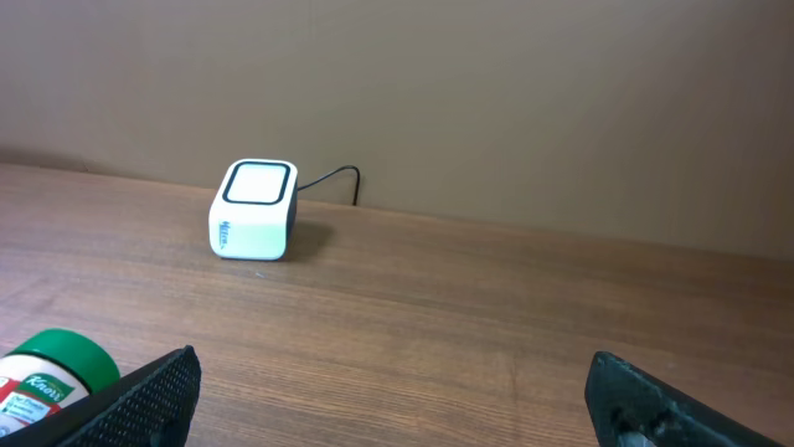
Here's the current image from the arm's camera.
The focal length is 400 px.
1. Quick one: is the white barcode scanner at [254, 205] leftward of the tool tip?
Yes
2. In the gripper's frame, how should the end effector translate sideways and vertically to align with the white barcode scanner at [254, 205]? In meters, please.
Left by 0.164 m / down by 0.106 m
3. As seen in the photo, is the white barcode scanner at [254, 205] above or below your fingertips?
Above
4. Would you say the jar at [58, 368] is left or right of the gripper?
Left
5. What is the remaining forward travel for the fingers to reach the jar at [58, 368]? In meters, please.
0.111 m
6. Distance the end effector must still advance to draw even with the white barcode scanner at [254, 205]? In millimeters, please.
363 mm
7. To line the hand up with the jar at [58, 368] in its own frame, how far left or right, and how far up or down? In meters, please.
Left by 0.204 m / down by 0.110 m
